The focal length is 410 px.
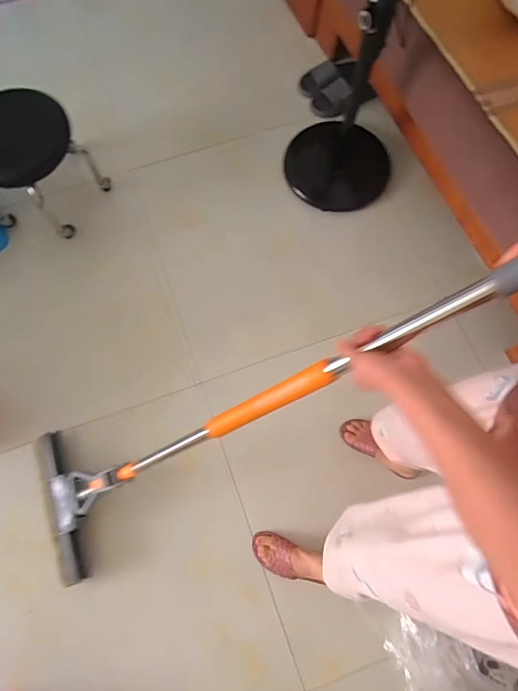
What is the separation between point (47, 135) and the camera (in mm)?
1093

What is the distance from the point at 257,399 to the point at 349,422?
610 millimetres

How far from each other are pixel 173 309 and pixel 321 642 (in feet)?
3.116

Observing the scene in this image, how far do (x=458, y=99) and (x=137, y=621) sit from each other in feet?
5.320

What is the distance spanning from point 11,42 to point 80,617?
5.686 ft

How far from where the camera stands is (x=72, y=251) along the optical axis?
1206 mm

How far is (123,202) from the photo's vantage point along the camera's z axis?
1278 mm

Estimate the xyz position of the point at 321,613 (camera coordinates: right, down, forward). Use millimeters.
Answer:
(144, 645, 1022)

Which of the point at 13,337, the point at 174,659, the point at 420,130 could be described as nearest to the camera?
the point at 174,659

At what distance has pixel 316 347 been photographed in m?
1.185

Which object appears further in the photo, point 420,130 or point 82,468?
point 420,130

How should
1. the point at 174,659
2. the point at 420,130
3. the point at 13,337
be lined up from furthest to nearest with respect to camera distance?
the point at 420,130 > the point at 13,337 > the point at 174,659

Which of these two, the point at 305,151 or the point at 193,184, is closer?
the point at 305,151

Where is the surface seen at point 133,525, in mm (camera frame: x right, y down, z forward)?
(-311, 437, 994)

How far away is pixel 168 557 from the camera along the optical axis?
1.001m

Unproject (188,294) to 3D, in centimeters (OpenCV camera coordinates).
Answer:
(-22.6, -15.9, 127.4)

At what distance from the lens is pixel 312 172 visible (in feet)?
4.223

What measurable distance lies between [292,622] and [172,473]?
18.04 inches

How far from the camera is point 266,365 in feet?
3.855

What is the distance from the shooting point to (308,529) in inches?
43.14

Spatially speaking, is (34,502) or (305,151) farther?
(305,151)

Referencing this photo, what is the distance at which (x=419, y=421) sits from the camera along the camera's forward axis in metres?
0.400

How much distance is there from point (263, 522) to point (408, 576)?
0.614m
